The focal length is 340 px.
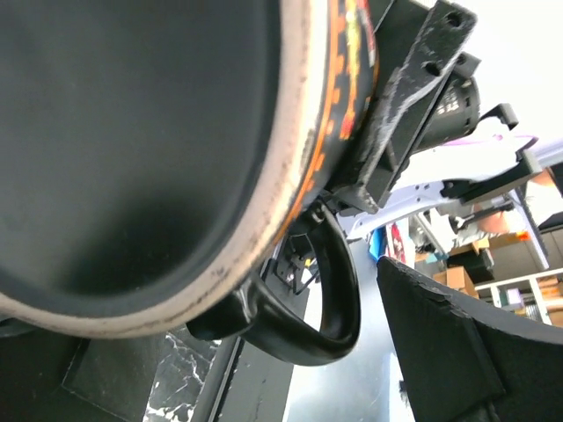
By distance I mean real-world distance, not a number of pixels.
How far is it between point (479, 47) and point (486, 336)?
650 mm

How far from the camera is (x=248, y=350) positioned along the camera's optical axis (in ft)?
1.784

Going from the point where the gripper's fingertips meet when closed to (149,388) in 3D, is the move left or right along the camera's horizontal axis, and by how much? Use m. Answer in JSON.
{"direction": "left", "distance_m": 0.044}

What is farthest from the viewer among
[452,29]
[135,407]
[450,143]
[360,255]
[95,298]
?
[360,255]

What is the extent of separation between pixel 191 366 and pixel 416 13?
467 mm

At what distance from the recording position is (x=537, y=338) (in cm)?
6.1

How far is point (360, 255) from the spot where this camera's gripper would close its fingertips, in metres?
0.831

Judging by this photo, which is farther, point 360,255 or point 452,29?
point 360,255

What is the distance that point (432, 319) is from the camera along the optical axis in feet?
0.316

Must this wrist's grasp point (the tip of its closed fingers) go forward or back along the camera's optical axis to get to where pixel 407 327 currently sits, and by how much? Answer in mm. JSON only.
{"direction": "back", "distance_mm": 35}

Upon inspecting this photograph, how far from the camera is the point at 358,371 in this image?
29.70 inches

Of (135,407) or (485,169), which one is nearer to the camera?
(135,407)

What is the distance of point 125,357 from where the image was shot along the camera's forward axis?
0.098 m

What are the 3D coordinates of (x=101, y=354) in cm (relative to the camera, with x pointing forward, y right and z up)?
(8.5, -4.5, -3.5)

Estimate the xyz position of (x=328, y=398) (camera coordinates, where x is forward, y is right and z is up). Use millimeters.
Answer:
(647, 87, -351)

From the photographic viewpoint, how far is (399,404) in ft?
2.753

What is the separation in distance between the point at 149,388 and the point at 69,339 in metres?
0.054

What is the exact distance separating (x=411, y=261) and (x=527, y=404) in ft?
3.879

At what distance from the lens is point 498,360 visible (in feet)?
0.222

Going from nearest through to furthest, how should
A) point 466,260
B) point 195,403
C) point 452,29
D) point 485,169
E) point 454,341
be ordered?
point 454,341, point 452,29, point 485,169, point 195,403, point 466,260

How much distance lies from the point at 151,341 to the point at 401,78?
0.130 meters

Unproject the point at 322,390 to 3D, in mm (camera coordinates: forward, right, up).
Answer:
(642, 75, -333)

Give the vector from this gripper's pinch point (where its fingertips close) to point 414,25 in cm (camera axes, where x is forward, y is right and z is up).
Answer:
(0.1, 6.0, 10.3)

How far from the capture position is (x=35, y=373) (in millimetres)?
62

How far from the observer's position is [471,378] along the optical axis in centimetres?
7.7

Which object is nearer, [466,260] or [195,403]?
[195,403]
